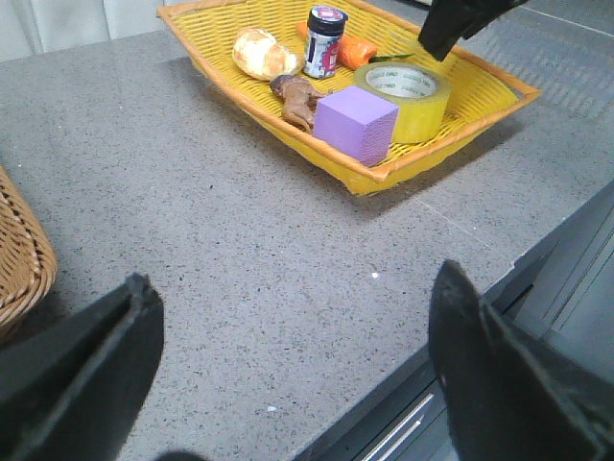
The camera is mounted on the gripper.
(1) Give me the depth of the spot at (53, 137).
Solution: 19.9 in from the camera.
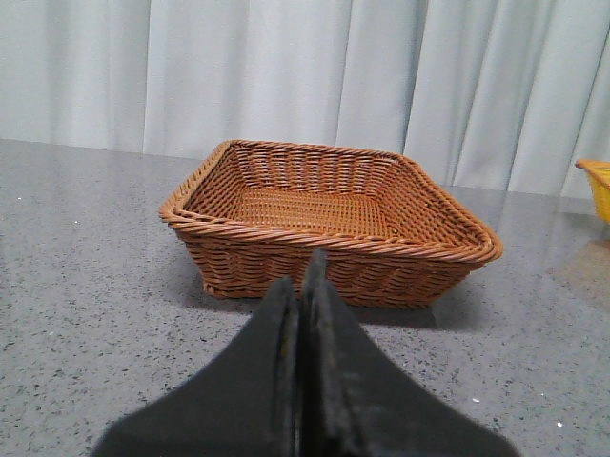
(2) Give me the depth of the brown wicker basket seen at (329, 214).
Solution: 21.2 in from the camera.
